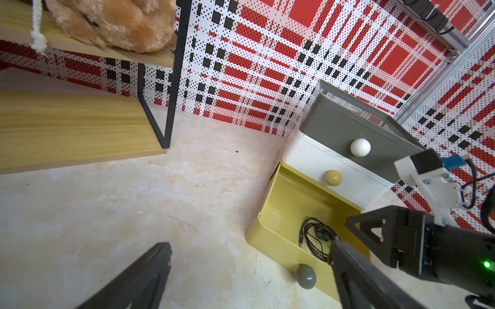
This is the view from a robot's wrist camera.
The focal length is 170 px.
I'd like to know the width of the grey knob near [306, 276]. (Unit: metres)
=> 0.028 metres.
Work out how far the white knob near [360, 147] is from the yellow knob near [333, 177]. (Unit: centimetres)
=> 7.0 centimetres.
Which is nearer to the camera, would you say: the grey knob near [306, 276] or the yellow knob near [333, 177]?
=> The grey knob.
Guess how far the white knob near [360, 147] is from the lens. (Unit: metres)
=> 0.283 metres.
